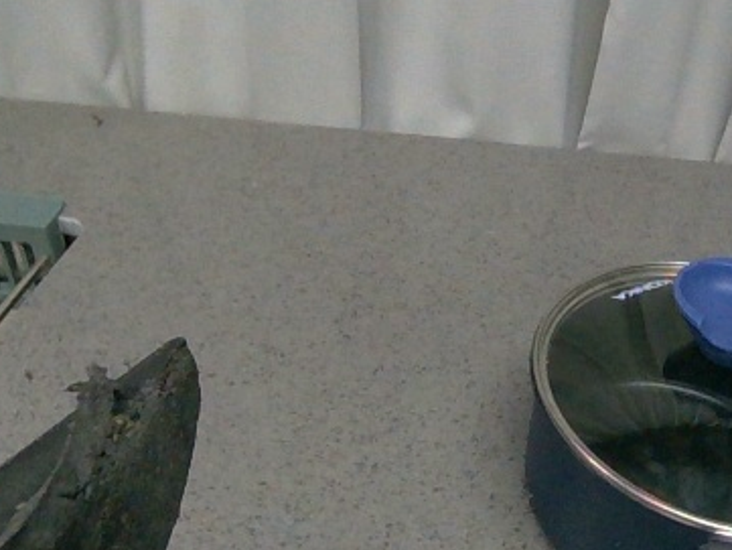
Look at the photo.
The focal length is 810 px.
Looking at this frame, how far are the fingertips from the pot at (629, 524)? Roughly is fine.
Answer:
approx. 0.26 metres
